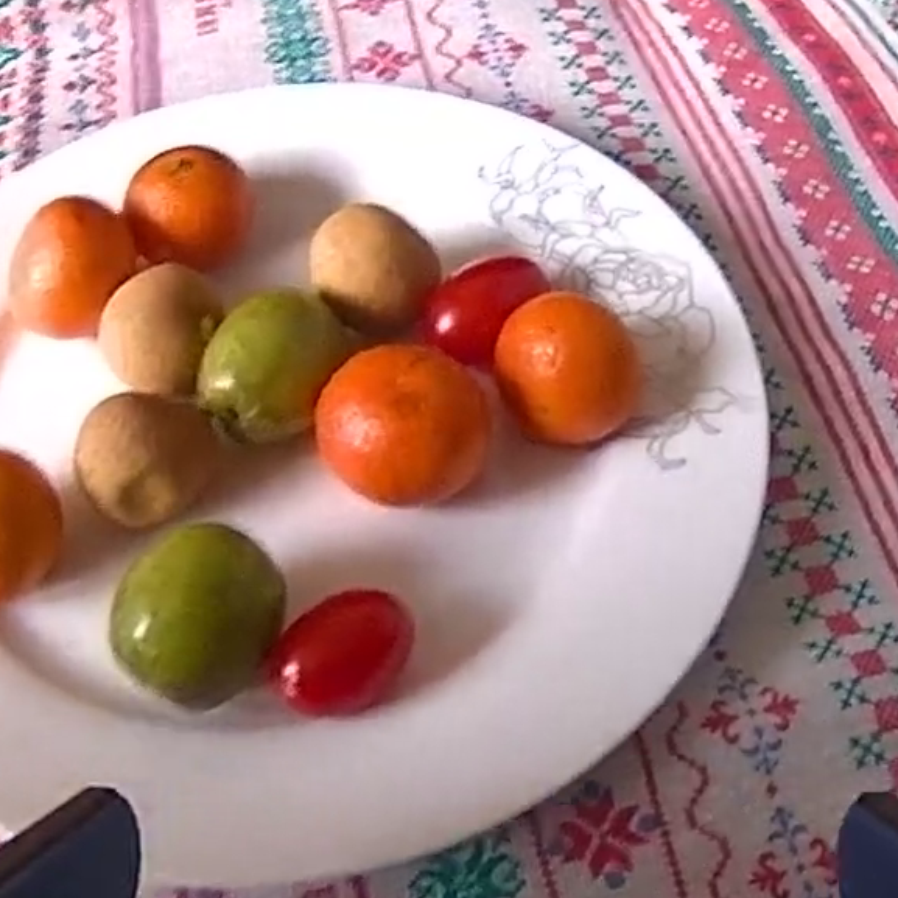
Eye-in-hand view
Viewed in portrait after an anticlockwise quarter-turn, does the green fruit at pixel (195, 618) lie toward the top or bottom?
Bottom.
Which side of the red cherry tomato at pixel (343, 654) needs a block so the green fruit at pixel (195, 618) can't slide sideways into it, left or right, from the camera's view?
Left.
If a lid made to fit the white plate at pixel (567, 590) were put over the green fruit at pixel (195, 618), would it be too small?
No.
